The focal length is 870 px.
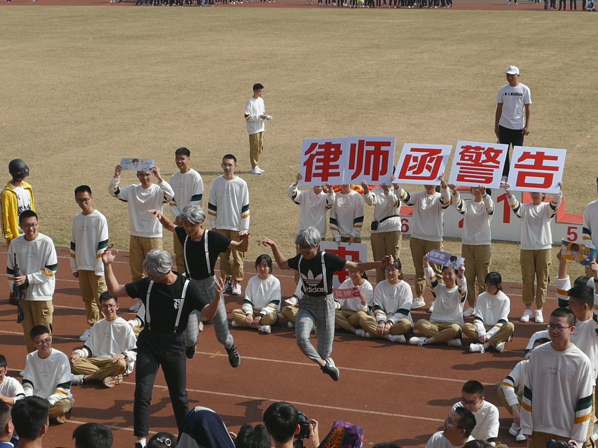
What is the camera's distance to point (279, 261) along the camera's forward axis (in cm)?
970

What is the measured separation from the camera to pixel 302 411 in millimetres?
9525

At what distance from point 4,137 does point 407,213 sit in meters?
13.4

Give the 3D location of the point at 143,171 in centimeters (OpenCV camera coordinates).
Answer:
(-222, -75, 1254)

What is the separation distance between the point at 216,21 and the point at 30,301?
136 ft

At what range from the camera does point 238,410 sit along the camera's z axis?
9.64m

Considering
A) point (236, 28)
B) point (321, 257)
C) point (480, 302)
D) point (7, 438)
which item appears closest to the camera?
point (7, 438)

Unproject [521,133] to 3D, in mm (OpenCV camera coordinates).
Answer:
(4520, -1844, 17636)

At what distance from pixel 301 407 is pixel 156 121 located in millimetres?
17811

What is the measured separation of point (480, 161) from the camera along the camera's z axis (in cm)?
1284

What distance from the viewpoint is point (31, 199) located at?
12.6 meters

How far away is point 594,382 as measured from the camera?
23.5 ft

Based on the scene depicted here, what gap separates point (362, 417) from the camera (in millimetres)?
9401

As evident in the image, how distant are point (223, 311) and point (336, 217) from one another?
381 centimetres

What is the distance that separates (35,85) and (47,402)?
89.2 feet

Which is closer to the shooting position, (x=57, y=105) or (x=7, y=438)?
(x=7, y=438)

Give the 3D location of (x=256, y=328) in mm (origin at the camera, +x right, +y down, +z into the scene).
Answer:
(-596, 1456, 12134)

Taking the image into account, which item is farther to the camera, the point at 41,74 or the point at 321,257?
the point at 41,74

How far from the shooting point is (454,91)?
2996cm

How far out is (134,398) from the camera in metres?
8.57

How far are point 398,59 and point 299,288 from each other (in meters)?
25.5

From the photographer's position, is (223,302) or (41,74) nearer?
(223,302)

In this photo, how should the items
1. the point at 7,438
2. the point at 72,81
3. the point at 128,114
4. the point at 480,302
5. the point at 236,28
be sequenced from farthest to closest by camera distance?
the point at 236,28 → the point at 72,81 → the point at 128,114 → the point at 480,302 → the point at 7,438
